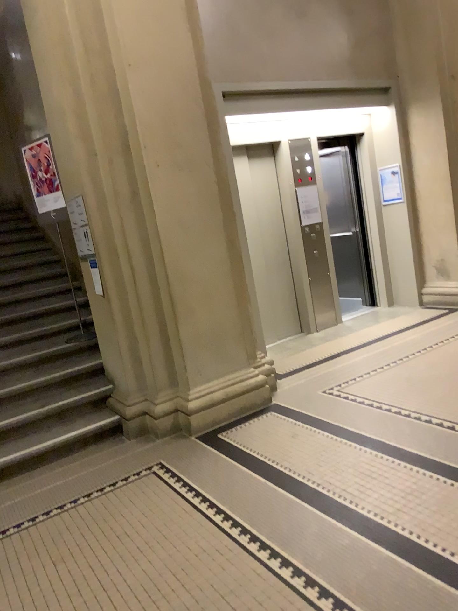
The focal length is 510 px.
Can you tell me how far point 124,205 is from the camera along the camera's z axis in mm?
3598

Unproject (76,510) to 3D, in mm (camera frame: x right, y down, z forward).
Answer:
(-840, 1174, 2805)

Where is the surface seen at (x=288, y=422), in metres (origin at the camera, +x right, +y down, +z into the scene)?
(0.42, 0.85, 3.48)

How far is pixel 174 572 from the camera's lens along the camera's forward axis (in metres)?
2.16

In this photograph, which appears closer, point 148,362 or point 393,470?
point 393,470

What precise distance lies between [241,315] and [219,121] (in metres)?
1.50

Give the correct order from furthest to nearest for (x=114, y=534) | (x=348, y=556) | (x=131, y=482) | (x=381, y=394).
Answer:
1. (x=381, y=394)
2. (x=131, y=482)
3. (x=114, y=534)
4. (x=348, y=556)

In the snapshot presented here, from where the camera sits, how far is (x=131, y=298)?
3.70 meters

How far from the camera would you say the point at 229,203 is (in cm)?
392

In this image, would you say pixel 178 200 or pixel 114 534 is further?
pixel 178 200

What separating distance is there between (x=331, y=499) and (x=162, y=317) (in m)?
1.79

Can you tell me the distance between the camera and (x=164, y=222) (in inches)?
139

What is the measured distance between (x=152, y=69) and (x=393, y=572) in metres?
3.22

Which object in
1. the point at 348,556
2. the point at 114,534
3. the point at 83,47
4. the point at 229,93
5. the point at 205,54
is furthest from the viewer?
the point at 229,93

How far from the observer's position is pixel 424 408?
3.31 m

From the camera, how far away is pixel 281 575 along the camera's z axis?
2.03 meters

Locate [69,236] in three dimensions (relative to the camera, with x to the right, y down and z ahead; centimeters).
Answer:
(-144, -57, 460)

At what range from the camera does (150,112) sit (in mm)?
3449

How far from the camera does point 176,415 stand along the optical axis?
3.71m

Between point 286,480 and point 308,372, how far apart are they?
5.67 feet

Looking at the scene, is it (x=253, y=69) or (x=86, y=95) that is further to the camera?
(x=253, y=69)

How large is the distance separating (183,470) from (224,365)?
0.99 metres

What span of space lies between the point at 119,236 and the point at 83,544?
2012 millimetres
